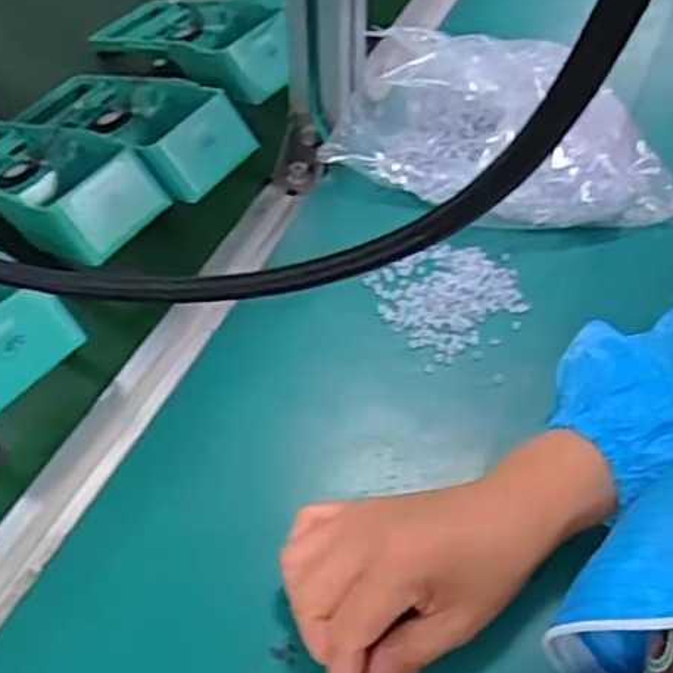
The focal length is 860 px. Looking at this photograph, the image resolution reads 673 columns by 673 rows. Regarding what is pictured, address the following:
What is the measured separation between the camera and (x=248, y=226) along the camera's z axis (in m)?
0.597

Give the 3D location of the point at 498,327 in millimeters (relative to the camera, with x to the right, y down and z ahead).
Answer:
(101, -5, 537)

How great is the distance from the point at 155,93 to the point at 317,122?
13.5 centimetres

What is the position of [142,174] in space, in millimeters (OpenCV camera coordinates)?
(-129, -107, 577)

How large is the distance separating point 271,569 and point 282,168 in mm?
307

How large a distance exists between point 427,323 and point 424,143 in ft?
0.526

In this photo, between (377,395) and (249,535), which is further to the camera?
(377,395)

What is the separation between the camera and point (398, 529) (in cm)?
39.9

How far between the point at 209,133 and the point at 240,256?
95 mm

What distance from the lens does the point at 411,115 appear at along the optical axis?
628 millimetres

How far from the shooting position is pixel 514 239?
583 millimetres

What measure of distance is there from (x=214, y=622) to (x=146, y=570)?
0.045 m

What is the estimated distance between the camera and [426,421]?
495 mm

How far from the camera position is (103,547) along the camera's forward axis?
0.442 m

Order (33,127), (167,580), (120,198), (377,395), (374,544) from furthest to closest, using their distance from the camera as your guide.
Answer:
(33,127) → (120,198) → (377,395) → (167,580) → (374,544)

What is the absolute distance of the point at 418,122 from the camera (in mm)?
632

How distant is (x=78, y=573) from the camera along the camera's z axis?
43.5 cm

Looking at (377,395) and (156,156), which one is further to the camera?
(156,156)

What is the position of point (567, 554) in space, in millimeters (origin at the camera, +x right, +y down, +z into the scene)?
(112, 105, 415)

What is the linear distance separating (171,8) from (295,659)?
562 mm

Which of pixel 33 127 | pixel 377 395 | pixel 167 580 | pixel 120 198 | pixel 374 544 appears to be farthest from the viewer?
pixel 33 127

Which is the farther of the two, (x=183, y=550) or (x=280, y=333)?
(x=280, y=333)

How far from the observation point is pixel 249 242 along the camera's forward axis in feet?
1.910
